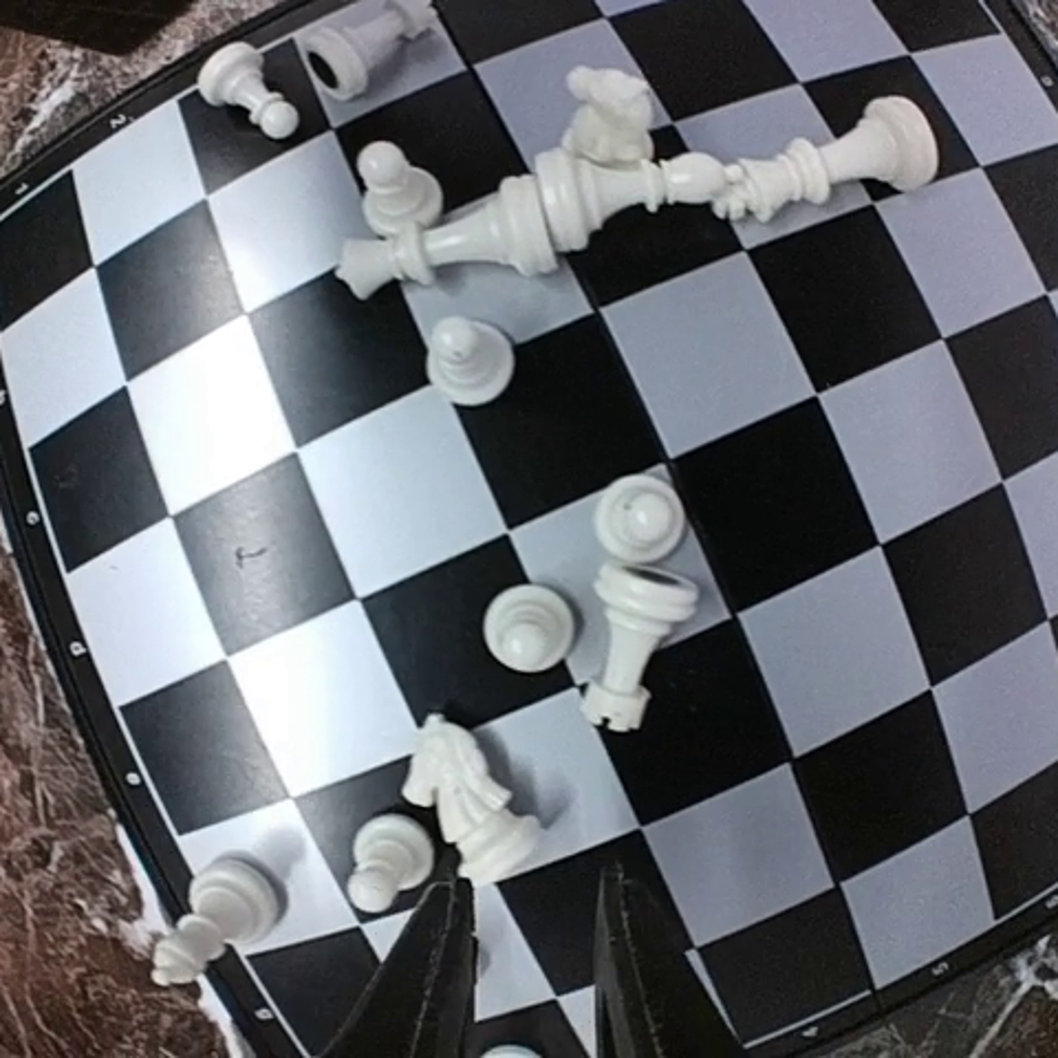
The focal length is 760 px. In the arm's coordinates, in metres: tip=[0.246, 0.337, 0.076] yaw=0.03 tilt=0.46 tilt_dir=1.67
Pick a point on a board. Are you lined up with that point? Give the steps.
Board: at (953, 688)
Spot straight below the gripper: (545, 803)
Gap right in the image: about 0.084 m
Gap up in the image: about 0.020 m
Image right, in the arm's axes = (cos(yaw), sin(yaw)) = (cos(0.03), sin(0.03)) = (1.000, 0.030)
Image up, in the arm's axes = (-sin(yaw), cos(yaw)) = (-0.030, 1.000)
Move = gap right * image right + gap up * image up = 0.084 * (1.000, 0.030) + 0.020 * (-0.030, 1.000) = (0.083, 0.023) m
New position = tip + move = (0.246, 0.337) + (0.083, 0.023) = (0.329, 0.360) m
Distance to move = sqrt(0.083^2 + 0.023^2) = 0.086 m
Lined up (within 0.02 m)? 0.086 >= 0.02, so no
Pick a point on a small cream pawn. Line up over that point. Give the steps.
Small cream pawn: at (404, 197)
Spot straight below the gripper: (545, 803)
Gap right in the image: about -0.025 m
Gap up in the image: about 0.116 m
Image right, in the arm's axes = (cos(yaw), sin(yaw)) = (cos(0.03), sin(0.03)) = (1.000, 0.030)
Image up, in the arm's axes = (-sin(yaw), cos(yaw)) = (-0.030, 1.000)
Move = gap right * image right + gap up * image up = -0.025 * (1.000, 0.030) + 0.116 * (-0.030, 1.000) = (-0.028, 0.115) m
New position = tip + move = (0.246, 0.337) + (-0.028, 0.115) = (0.218, 0.452) m
Distance to move = sqrt((-0.028)^2 + 0.115^2) = 0.118 m
Lined up already (within 0.02 m)? 0.118 >= 0.02, so no
